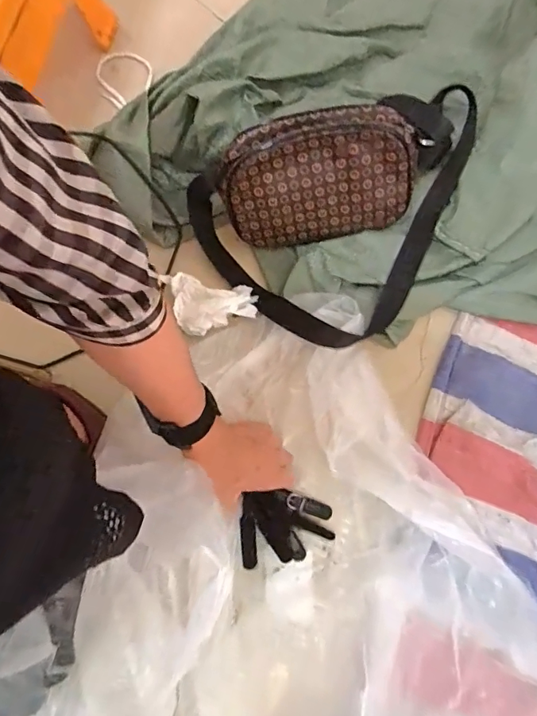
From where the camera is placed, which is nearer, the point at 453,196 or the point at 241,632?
the point at 241,632

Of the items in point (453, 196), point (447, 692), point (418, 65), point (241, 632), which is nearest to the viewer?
point (447, 692)

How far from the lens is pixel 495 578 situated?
0.445 meters

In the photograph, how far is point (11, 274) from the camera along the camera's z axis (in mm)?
233

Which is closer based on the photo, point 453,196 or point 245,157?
point 245,157

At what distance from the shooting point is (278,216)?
1.812ft

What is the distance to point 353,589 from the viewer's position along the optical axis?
0.496 metres

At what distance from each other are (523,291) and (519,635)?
0.393 meters

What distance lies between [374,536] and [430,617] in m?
0.098

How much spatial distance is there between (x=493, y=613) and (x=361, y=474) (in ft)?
0.637

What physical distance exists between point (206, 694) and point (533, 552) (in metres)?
0.397

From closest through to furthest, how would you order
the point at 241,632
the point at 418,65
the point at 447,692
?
the point at 447,692
the point at 241,632
the point at 418,65

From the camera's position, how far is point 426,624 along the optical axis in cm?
48.1

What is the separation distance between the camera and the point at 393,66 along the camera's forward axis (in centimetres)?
63.6

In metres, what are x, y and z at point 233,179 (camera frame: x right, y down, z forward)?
(-0.038, -0.200, 0.508)

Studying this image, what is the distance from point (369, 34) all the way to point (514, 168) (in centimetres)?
27.6

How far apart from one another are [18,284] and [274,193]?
1.145 ft

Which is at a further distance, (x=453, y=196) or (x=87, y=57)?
(x=87, y=57)

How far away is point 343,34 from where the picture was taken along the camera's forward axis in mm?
627

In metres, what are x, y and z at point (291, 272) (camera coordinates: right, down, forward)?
(0.031, -0.108, 0.576)

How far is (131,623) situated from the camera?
430 mm

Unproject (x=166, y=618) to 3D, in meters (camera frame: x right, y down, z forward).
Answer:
(-0.090, 0.232, 0.408)

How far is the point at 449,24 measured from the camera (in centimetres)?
63.1
